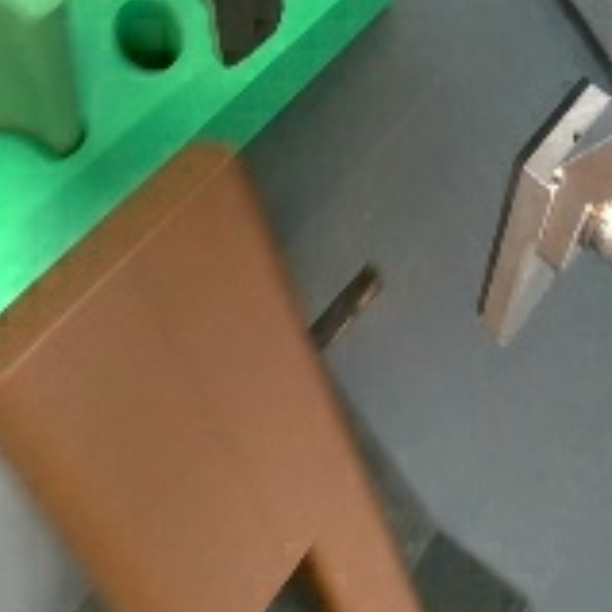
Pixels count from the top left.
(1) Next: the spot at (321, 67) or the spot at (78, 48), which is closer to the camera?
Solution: the spot at (78, 48)
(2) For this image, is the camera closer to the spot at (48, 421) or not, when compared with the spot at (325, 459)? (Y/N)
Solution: Y
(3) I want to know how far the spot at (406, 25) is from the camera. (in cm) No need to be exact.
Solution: 29 cm
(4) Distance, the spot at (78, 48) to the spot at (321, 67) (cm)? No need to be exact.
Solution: 11 cm
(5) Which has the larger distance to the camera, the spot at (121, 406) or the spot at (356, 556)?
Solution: the spot at (356, 556)
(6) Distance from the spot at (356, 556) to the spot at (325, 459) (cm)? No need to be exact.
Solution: 3 cm
